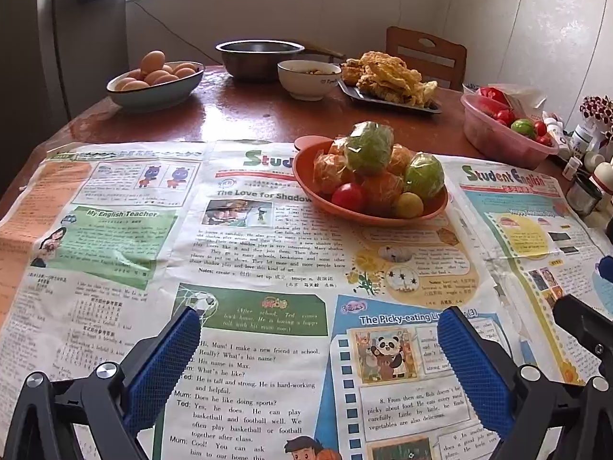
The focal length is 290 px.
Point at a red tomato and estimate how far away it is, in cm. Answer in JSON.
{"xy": [350, 196], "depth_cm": 24.8}
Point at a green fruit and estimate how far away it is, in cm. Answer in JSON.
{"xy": [523, 125], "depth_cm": 37.7}
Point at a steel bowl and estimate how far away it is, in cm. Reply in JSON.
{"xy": [250, 61], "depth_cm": 48.5}
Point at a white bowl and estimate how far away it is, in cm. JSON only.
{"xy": [306, 87], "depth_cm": 44.9}
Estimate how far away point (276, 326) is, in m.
0.184
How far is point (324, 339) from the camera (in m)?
0.182
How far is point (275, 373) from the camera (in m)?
0.160
